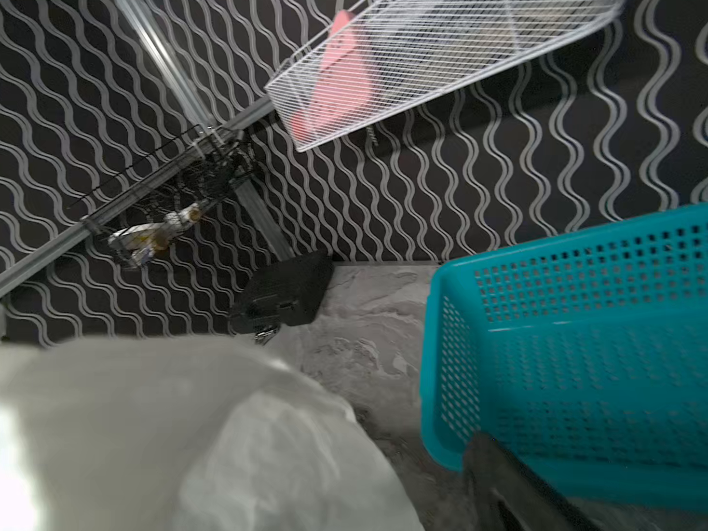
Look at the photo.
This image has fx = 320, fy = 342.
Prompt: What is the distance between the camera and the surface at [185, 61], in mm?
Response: Approximately 734 millimetres

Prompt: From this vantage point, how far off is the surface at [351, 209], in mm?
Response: Approximately 740 millimetres

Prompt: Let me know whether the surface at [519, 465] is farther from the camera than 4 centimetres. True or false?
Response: True

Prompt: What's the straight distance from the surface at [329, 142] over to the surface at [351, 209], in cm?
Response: Approximately 14.5 centimetres

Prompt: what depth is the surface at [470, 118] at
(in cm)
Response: Approximately 52.5 centimetres

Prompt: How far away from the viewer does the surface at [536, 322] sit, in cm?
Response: Approximately 46.7 centimetres

